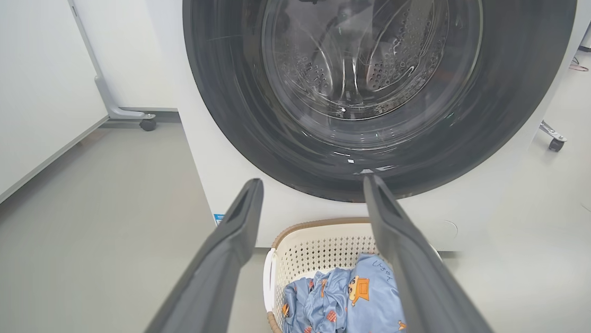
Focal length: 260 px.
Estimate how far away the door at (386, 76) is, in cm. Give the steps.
Physical size ≈ 48.8 cm
Opposite edges: (193, 76), (553, 76)
Size in the image = 553 - 193 = 360 px
Distance from the camera = focal length · physical size / size in the image = 260 · 48.8 / 360 = 35.2 cm
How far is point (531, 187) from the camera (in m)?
0.844
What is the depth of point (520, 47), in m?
0.323
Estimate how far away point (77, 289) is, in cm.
54.1
